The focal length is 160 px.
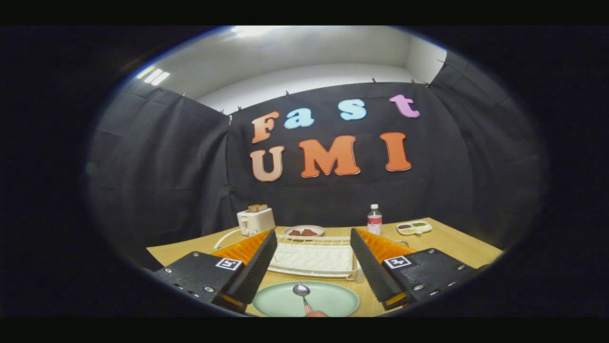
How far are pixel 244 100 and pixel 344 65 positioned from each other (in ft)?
3.34

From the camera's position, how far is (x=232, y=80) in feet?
4.17

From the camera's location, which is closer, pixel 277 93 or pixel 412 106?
pixel 412 106

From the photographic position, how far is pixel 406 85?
2.425ft

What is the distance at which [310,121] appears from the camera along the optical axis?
0.94m

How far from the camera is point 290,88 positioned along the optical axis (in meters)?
1.12

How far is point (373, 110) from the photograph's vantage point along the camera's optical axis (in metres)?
0.82

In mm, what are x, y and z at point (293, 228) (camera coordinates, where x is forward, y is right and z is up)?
(808, -86, -317)

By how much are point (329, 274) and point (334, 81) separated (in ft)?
4.55

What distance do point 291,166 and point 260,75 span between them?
128.5 centimetres

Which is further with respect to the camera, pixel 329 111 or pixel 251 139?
pixel 251 139

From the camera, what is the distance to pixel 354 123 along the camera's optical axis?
853 millimetres

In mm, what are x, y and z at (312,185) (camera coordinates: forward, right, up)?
(914, 19, -49)

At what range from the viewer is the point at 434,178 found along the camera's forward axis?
27.17 inches

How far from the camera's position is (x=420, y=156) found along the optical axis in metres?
0.72

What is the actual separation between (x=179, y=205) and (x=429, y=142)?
64.46 inches

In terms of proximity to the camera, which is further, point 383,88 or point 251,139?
point 251,139
